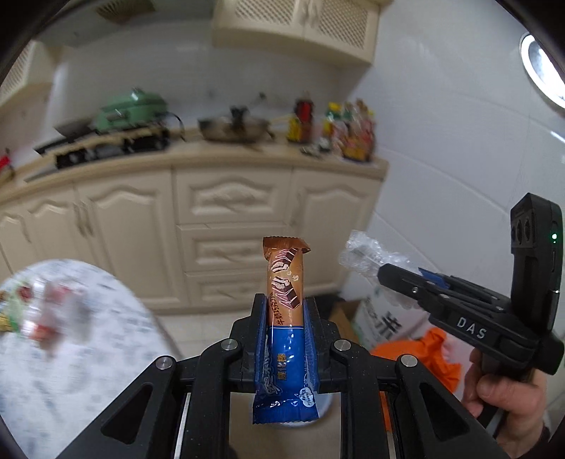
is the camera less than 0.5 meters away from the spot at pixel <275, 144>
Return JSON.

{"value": false}

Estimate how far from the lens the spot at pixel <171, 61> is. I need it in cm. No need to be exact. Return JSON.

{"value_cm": 75}

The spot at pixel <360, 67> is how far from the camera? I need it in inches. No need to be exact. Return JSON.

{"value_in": 32}

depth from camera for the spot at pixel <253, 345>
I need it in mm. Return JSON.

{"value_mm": 75}

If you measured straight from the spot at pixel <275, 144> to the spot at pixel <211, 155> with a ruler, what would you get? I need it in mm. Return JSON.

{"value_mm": 276}

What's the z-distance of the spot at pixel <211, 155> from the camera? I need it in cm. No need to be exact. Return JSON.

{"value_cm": 58}

